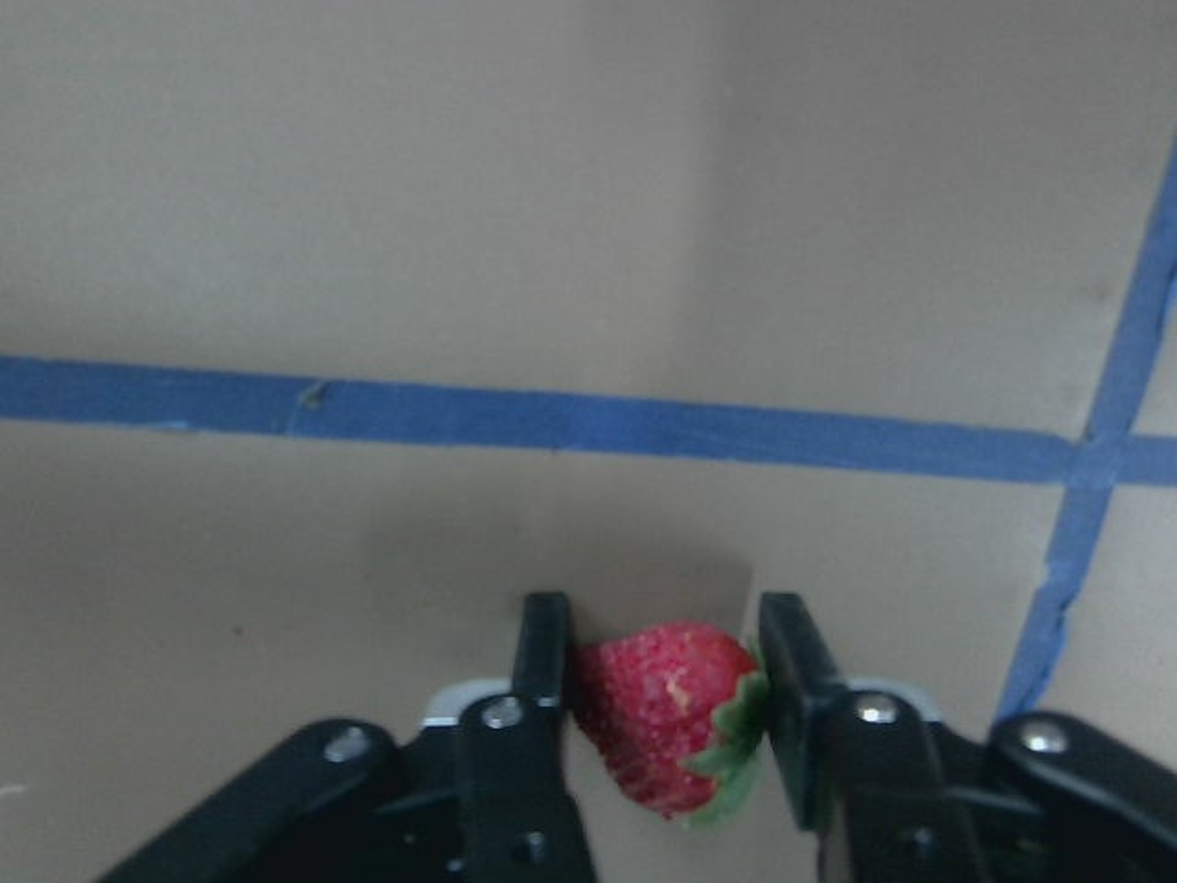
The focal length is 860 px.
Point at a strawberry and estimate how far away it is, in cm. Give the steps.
Position in the image: (668, 703)
Endpoints: (664, 816), (672, 621)
Size in the image = sqrt((672 - 664)^2 + (816 - 621)^2) = 195 px
Physical size ≈ 3.1 cm
Depth = focal length * physical size / size in the image = 860 * 3.1 / 195 = 13.7 cm
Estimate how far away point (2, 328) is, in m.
0.123
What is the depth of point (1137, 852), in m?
0.087
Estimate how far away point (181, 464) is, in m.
0.132
